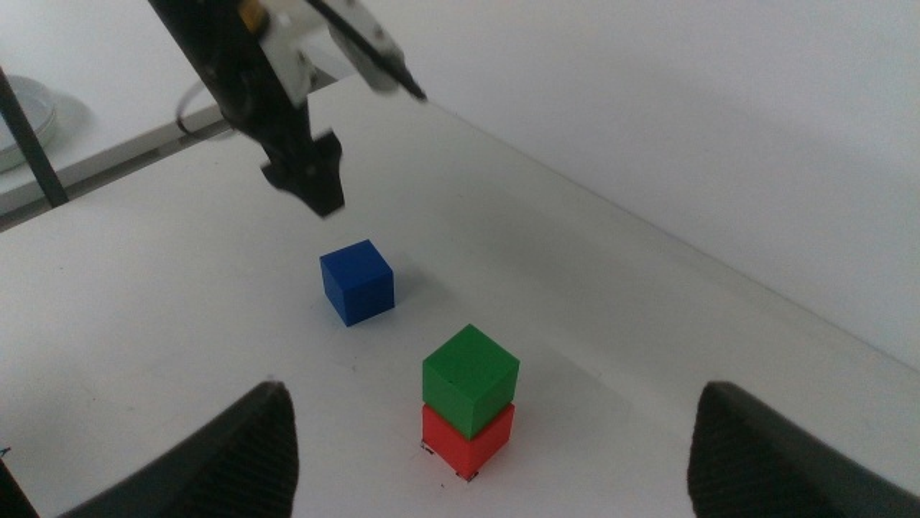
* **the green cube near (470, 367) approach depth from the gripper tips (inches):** 12
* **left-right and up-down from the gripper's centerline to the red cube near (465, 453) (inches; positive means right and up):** (+0, -9)
